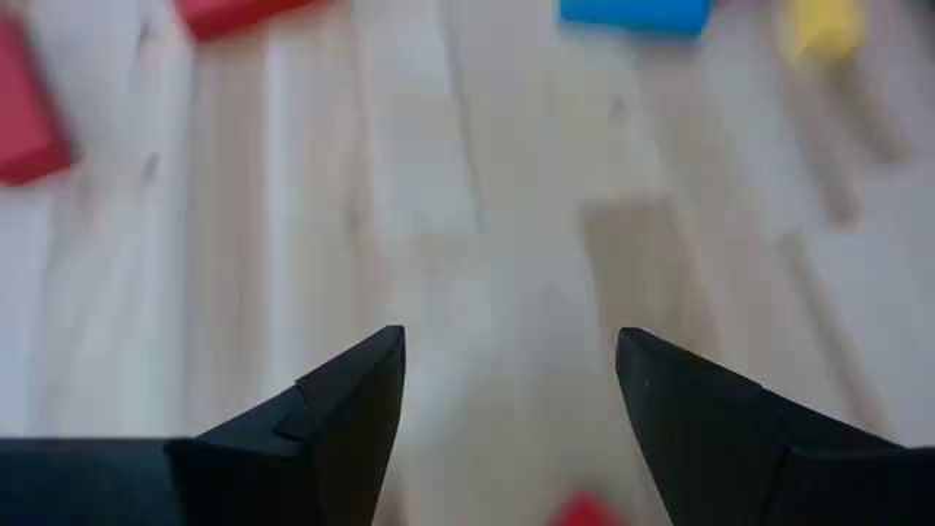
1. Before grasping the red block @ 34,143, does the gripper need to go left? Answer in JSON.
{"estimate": true}
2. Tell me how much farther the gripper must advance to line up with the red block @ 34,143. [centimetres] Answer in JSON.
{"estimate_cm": 9.8}
